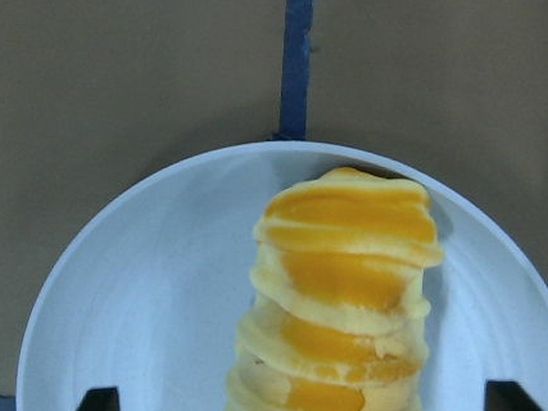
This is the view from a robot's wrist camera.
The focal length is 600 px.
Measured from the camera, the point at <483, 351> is 22.9 centimeters away.
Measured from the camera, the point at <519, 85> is 21.7 centimeters away.
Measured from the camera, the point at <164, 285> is 23.5 centimeters away.
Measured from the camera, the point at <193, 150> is 23.2 centimeters away.
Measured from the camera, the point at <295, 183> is 21.8 centimeters away.
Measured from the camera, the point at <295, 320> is 19.0 centimeters away.
